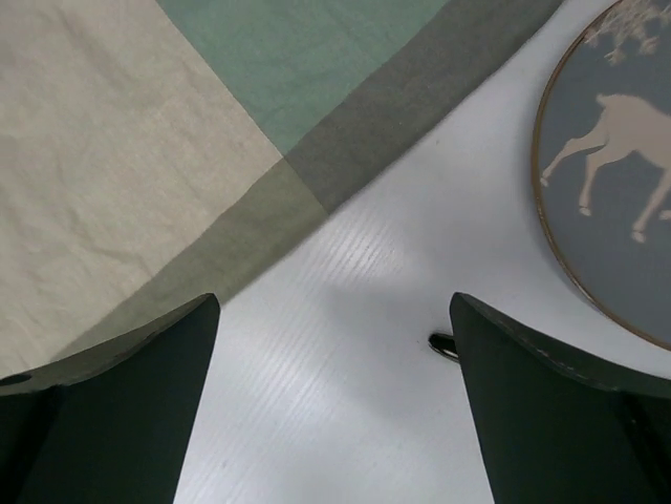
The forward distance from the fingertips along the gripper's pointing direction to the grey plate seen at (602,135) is 0.118 metres.
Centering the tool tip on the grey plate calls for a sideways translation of 0.152 metres right.
